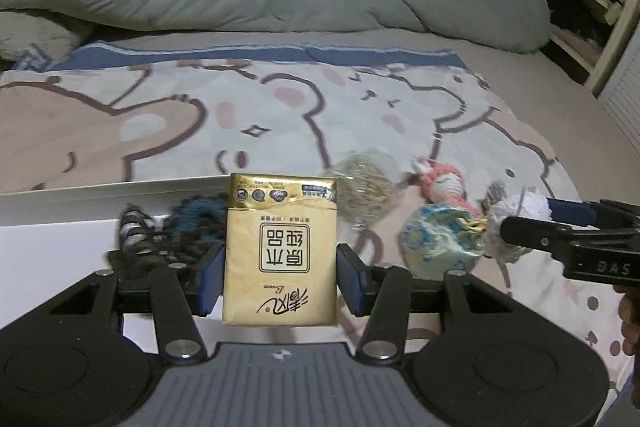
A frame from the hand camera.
- Could you tell me the width of the gold tissue pack? Tell me briefly.
- 1.9 in, roughly.
- What length does the gold tissue pack have? Tell me briefly.
- That's around 2.6 in.
- Which lies at a shorter distance from the camera: the white tray or the gold tissue pack? Tell me briefly.
- I'd say the gold tissue pack.
